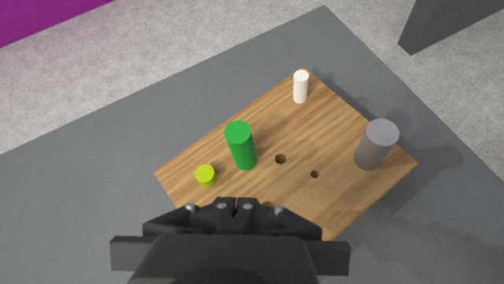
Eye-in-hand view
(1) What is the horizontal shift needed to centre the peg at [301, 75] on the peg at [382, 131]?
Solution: 3.1 inches
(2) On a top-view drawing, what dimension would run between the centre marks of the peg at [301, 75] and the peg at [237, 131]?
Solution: 3.1 inches
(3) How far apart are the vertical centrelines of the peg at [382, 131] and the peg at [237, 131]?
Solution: 3.9 inches
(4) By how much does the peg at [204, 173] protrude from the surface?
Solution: 0.5 inches
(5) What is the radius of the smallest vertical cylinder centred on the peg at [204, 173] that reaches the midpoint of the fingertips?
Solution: 2.2 inches
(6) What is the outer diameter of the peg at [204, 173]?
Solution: 0.6 inches
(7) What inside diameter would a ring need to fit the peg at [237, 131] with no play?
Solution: 0.7 inches
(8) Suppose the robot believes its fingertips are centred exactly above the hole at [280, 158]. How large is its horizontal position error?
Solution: 2.5 inches
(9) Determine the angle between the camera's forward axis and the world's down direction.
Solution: 28°
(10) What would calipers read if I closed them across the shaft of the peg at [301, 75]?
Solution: 0.5 inches
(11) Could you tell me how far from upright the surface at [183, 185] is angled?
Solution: 90°
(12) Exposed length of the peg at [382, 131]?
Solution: 1.7 inches
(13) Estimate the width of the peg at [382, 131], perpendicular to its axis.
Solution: 0.8 inches
